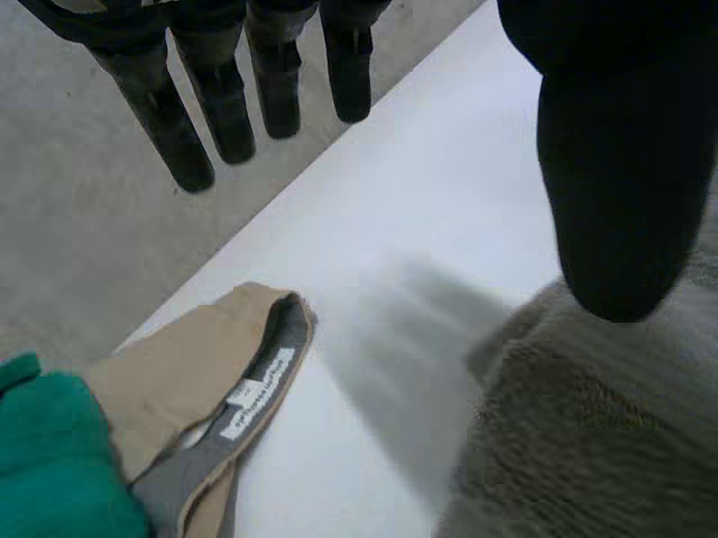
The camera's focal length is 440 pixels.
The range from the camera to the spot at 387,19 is 637 mm.
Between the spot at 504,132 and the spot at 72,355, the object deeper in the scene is the spot at 72,355.
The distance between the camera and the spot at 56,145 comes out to 532 mm.
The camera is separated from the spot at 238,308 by 338 mm.
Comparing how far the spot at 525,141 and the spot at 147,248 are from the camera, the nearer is the spot at 525,141.
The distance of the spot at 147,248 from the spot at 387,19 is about 474 mm.
